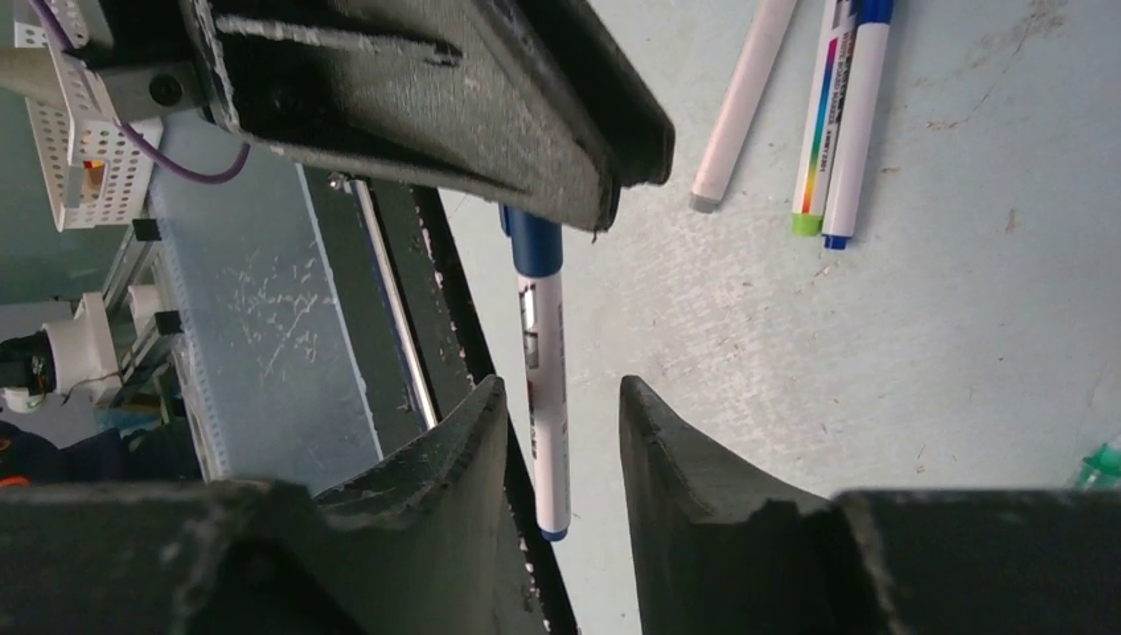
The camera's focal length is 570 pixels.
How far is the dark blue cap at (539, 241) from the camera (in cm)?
11.4
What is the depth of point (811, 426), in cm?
21.5
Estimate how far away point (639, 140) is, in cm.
10.2
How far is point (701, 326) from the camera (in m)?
0.239
